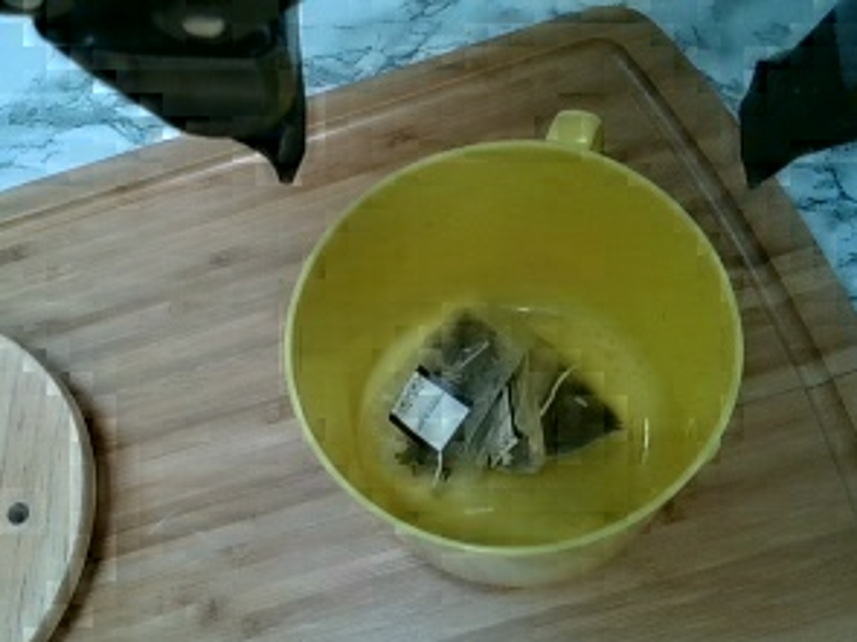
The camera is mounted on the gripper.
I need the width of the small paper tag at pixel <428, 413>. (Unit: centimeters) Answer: The small paper tag at pixel <428, 413>: about 1.9cm.
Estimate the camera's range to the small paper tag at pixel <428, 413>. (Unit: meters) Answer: Around 0.265m.
